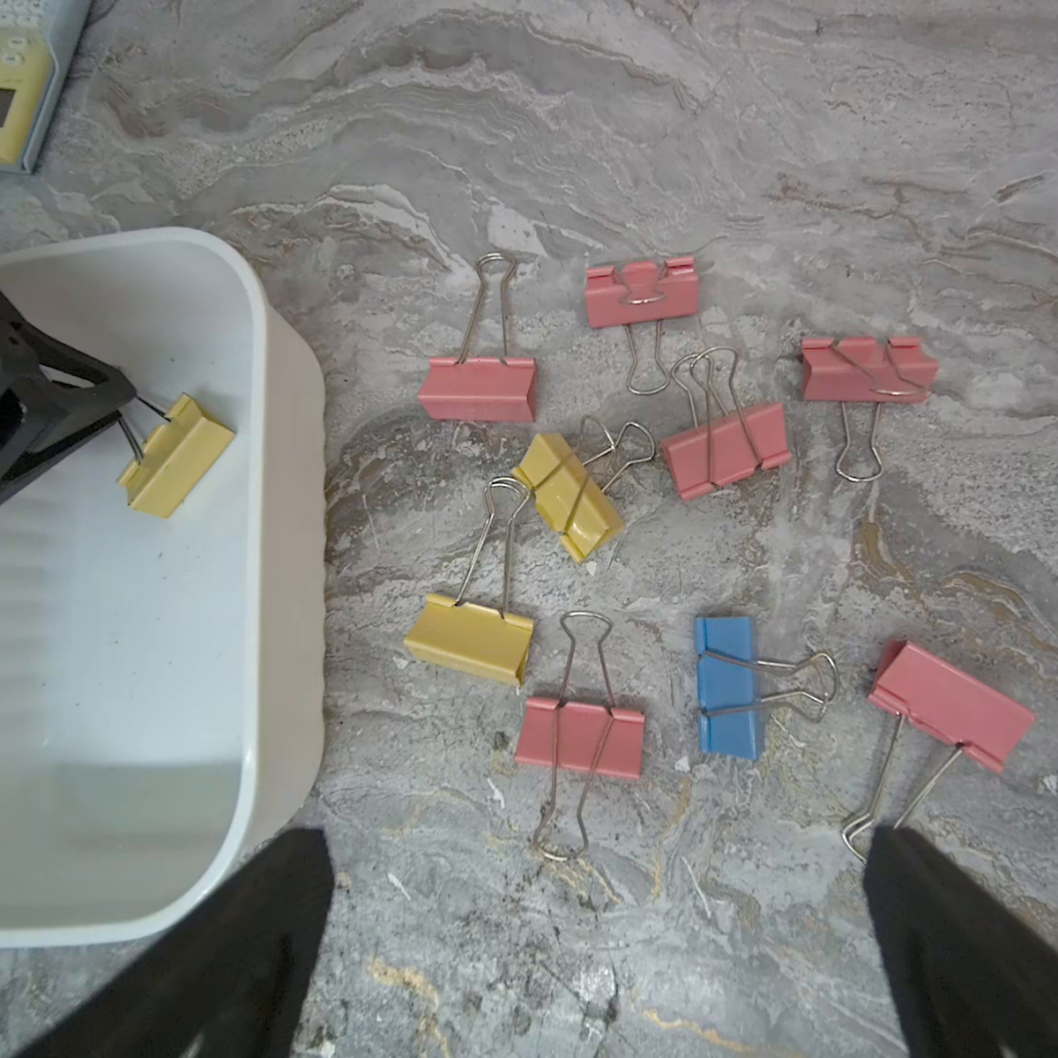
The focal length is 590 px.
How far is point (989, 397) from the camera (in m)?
0.261
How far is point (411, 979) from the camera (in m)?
0.246
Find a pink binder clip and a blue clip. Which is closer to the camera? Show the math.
Pink binder clip: at (487, 387), depth: about 26.7 cm
Blue clip: at (733, 736), depth: about 23.4 cm
Depths: 23.4 < 26.7
Closer: blue clip
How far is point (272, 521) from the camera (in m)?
0.223
